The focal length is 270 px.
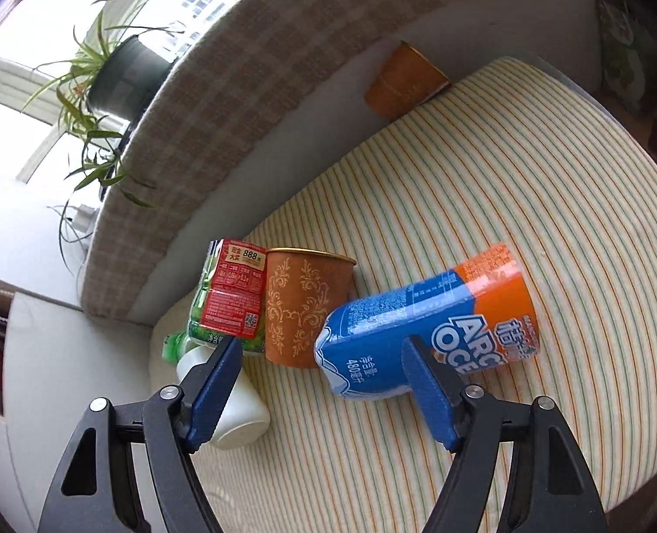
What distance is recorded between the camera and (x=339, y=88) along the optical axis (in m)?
0.25

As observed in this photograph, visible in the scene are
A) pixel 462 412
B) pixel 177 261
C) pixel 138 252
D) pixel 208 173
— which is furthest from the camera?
pixel 177 261

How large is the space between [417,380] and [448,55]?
1.097ft

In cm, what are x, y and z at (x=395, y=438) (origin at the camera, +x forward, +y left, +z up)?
(16.4, -5.0, -12.6)

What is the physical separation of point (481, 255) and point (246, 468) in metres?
0.32

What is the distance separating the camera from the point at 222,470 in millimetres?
259

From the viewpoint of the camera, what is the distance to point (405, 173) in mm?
222

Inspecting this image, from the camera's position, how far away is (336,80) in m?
0.24

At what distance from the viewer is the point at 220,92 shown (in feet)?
0.70

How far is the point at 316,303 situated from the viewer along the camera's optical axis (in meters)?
0.18

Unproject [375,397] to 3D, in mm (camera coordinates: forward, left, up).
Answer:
(142, -28, -77)

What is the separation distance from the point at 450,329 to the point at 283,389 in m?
0.18

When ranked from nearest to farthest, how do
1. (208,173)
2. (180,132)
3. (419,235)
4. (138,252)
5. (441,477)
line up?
(441,477) < (419,235) < (180,132) < (208,173) < (138,252)

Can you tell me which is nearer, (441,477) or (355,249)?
(441,477)

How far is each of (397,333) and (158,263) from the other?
0.43 metres

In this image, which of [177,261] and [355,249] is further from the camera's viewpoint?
[177,261]

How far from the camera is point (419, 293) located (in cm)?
12.9

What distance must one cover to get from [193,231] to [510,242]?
39.4cm

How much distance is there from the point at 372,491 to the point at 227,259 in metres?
0.23

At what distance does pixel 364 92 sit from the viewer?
0.835 ft

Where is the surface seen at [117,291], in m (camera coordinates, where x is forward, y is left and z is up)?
(0.422, 0.428, -0.050)

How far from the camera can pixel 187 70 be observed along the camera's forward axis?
0.18m
